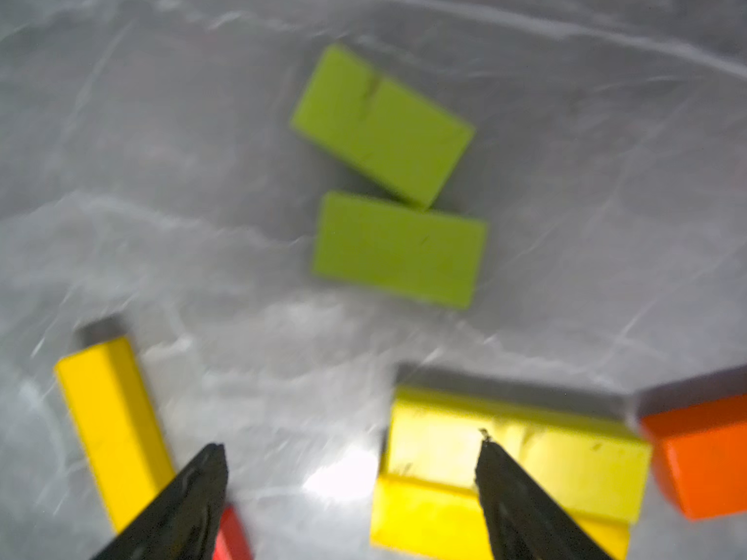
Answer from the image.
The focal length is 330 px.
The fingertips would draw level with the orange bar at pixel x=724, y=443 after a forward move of 0.013 m.
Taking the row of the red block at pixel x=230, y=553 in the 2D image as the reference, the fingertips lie above it.
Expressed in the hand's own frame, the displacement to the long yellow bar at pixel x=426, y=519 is 0.035 m to the right, 0.051 m down and 0.015 m forward.
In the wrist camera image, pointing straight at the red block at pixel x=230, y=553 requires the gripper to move down.
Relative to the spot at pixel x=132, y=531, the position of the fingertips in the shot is higher.
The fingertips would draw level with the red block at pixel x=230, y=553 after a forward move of 0.019 m.
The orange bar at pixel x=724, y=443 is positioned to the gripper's right.
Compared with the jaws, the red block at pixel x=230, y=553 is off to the left.
